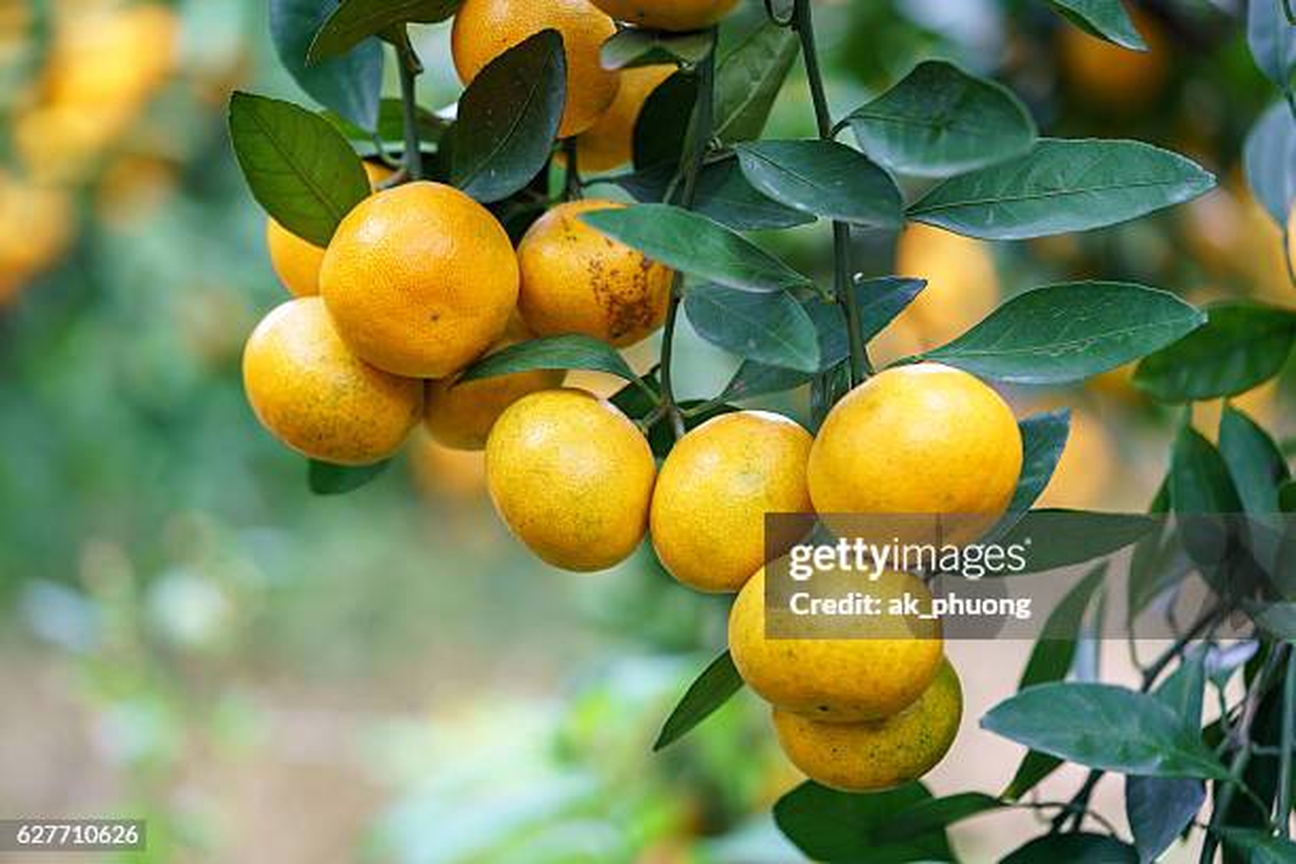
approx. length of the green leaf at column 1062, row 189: 3.5 in
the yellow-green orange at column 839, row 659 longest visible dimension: 2.3 in
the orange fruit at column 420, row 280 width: 2.3 in
